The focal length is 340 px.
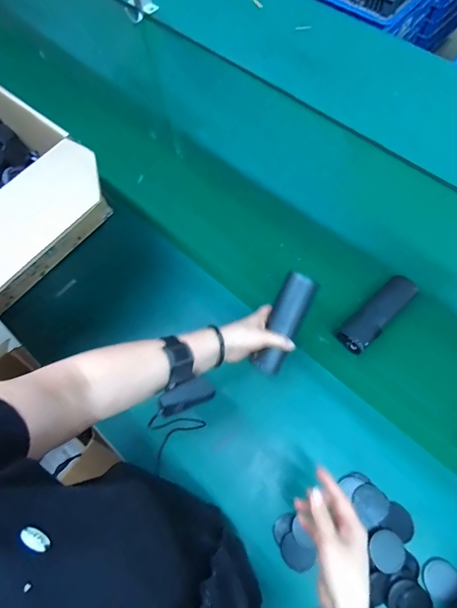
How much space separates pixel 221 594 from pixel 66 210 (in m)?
0.553

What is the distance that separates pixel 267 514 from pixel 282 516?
23 mm

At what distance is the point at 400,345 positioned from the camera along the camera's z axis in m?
0.640

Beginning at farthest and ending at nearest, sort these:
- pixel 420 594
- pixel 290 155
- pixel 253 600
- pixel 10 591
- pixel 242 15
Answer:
pixel 290 155
pixel 242 15
pixel 420 594
pixel 253 600
pixel 10 591

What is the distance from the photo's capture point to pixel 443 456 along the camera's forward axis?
0.586 metres

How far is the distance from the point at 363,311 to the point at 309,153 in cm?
99.9

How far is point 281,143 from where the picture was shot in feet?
4.599

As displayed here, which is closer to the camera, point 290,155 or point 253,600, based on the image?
point 253,600

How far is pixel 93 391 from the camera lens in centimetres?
37.0

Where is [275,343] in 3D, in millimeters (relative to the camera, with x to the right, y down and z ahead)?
(71, 59, 514)

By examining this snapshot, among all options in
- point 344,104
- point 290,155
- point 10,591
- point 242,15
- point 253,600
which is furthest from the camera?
point 290,155

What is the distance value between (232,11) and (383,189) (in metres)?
0.820

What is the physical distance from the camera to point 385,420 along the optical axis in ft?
2.036

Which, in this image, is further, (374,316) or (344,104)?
(344,104)

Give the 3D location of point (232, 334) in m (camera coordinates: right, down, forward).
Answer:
(0.006, 0.044, 0.494)

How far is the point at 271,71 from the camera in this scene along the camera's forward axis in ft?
3.968

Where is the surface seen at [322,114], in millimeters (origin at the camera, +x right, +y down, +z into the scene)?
(365, -739, 1305)

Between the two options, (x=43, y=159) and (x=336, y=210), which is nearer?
(x=43, y=159)

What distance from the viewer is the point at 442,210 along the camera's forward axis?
1.193 metres

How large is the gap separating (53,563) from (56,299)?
590 mm

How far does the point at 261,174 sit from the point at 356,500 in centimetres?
132.1

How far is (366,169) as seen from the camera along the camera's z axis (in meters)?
1.323

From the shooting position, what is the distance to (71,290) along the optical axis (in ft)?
2.280
